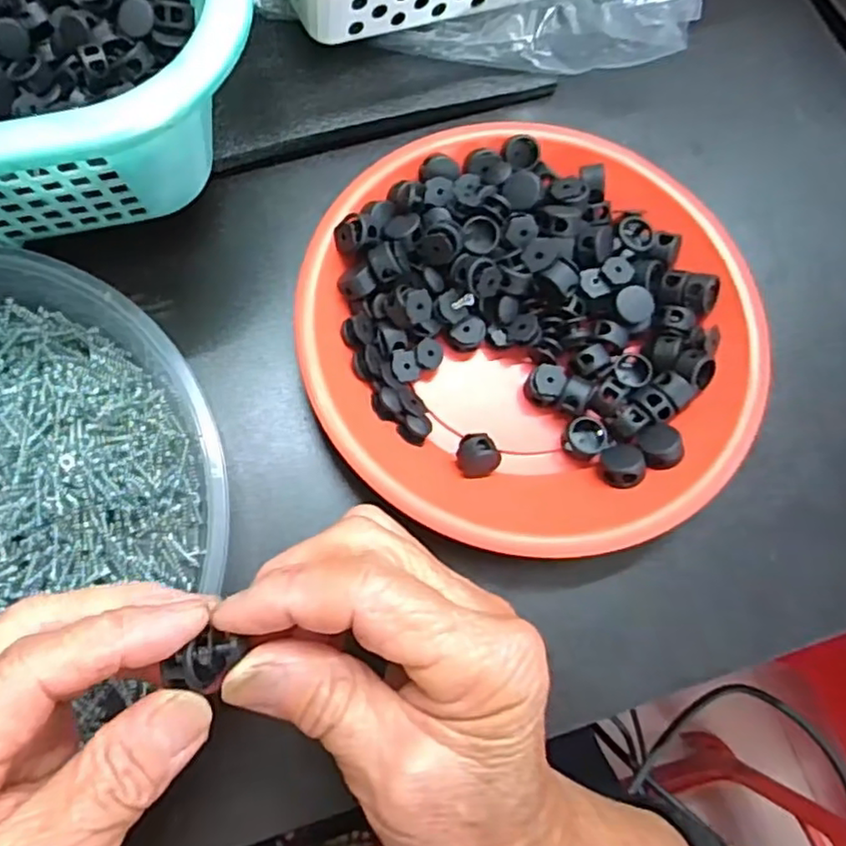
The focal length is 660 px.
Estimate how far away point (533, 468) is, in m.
0.269
